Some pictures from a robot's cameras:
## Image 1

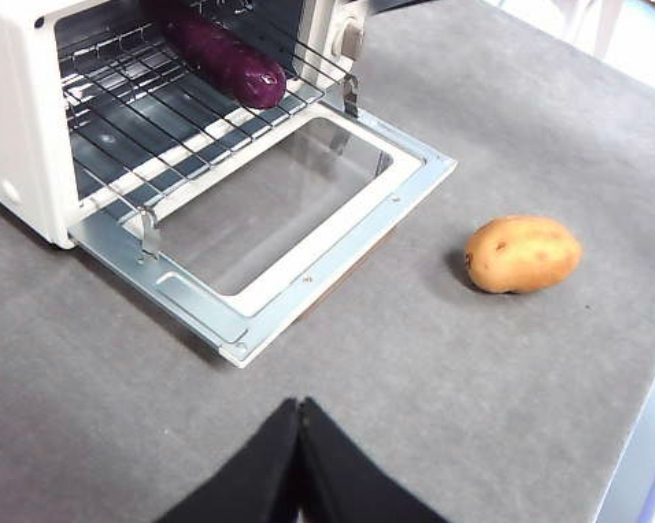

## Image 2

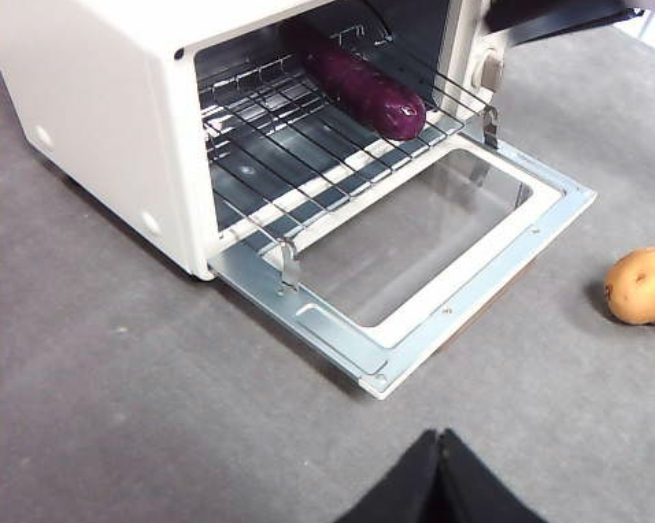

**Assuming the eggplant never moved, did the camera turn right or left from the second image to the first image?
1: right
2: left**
1: right

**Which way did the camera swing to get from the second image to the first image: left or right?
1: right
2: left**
1: right

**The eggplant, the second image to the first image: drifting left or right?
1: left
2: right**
1: left

